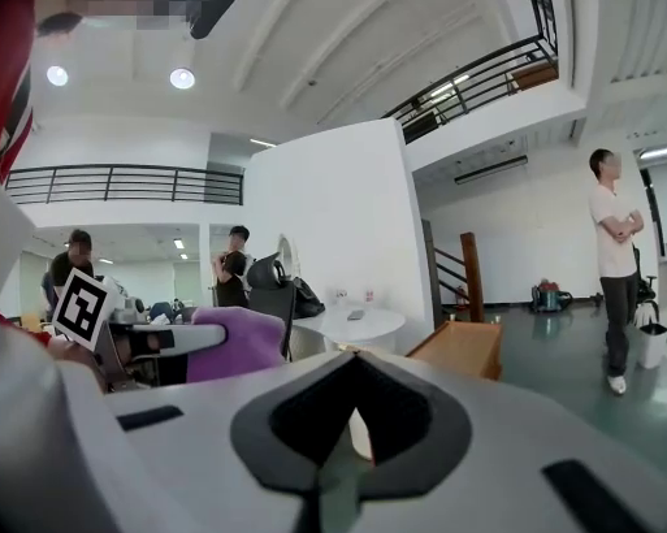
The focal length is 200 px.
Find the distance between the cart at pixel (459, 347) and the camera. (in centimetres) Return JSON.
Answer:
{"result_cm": 55.8}
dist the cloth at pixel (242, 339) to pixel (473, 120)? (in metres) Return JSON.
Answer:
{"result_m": 2.777}
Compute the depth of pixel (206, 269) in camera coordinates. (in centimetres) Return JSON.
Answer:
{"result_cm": 342.4}
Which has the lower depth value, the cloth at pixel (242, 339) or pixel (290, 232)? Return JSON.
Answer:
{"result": "cloth at pixel (242, 339)"}
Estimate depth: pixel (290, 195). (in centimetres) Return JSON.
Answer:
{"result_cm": 209.9}
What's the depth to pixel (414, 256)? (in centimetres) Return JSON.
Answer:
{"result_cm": 103.1}
